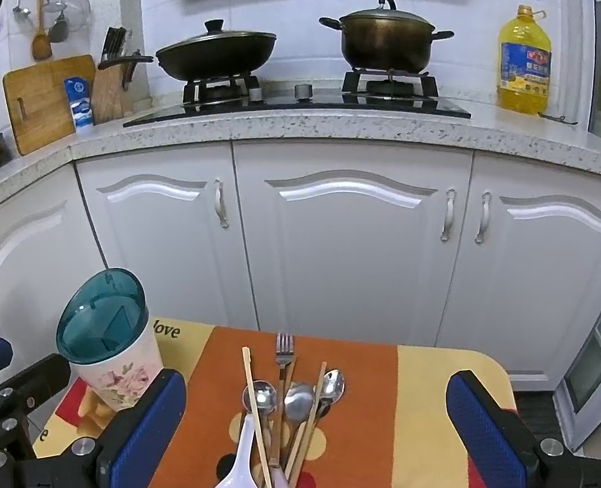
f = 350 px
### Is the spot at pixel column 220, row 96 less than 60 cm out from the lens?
no

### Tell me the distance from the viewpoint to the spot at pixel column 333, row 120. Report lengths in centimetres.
55.9 cm

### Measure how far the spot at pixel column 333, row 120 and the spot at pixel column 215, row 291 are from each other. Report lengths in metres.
0.511 m

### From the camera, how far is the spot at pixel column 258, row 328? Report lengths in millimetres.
877 mm

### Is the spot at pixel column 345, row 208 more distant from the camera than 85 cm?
no

